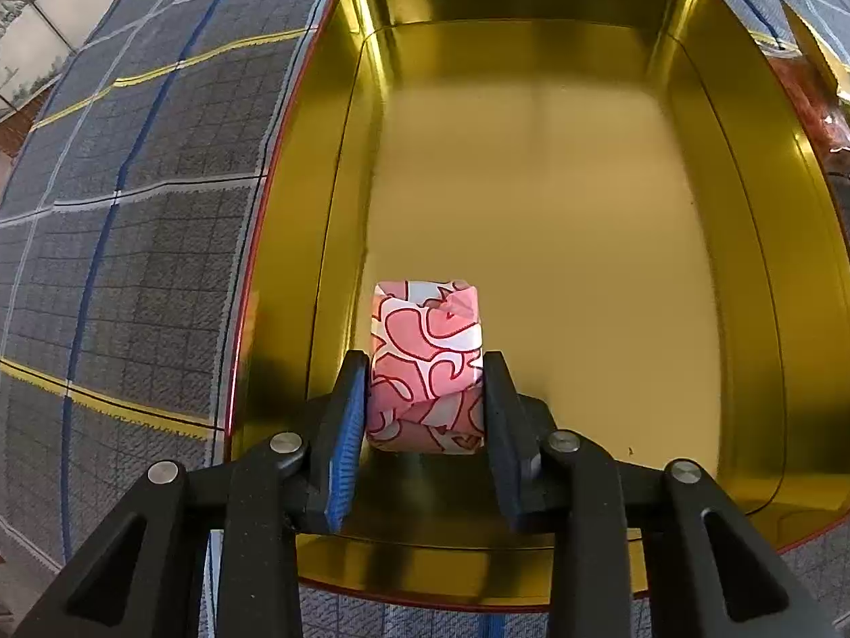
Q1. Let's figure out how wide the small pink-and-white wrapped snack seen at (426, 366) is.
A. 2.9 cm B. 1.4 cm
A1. A.

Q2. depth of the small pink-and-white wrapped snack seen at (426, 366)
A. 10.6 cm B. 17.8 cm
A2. A.

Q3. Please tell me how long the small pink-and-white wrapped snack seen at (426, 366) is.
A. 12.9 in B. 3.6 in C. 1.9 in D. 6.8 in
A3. C.

